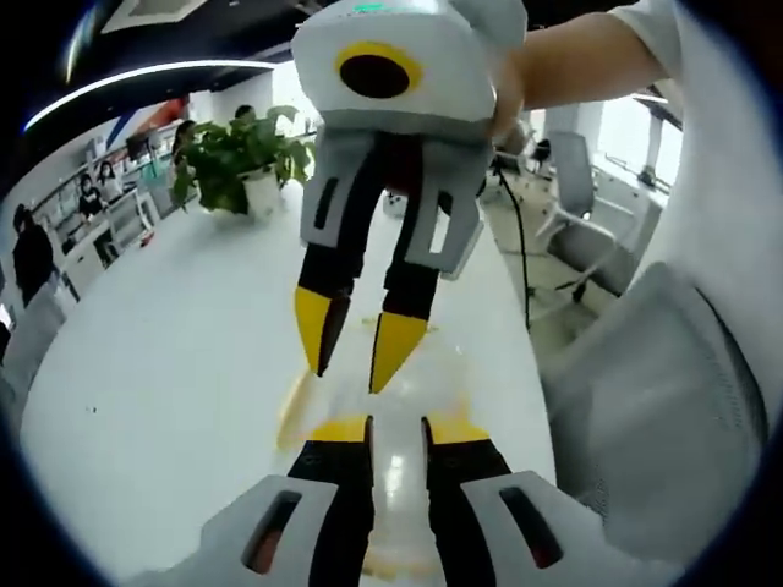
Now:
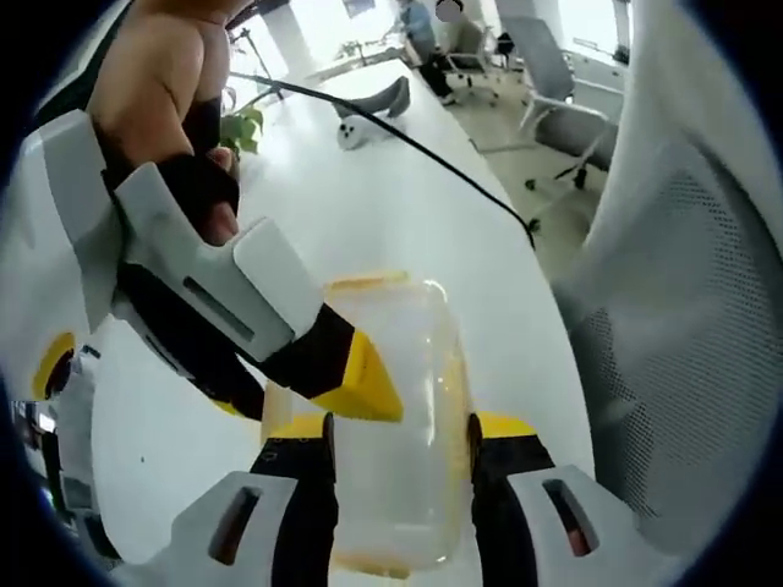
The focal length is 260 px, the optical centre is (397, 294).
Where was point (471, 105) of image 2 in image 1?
[495, 204]
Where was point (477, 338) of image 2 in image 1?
[473, 397]
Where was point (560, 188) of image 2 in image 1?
[558, 299]
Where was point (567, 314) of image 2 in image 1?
[548, 394]
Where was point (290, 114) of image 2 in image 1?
hidden
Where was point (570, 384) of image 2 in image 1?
[544, 447]
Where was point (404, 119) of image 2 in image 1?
hidden
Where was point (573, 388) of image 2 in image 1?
[546, 450]
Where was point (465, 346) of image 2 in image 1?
[462, 402]
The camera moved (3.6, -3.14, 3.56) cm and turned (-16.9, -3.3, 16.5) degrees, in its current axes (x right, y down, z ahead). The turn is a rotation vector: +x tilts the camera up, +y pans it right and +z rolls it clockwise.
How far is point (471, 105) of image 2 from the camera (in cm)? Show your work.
Same point in image 1: (495, 204)
Lens distortion: too large to triangulate
Depth by eye ~ 198.2 cm
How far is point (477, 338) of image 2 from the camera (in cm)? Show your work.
Same point in image 1: (473, 397)
Lens distortion: too large to triangulate
Depth by eye ~ 20.3 cm
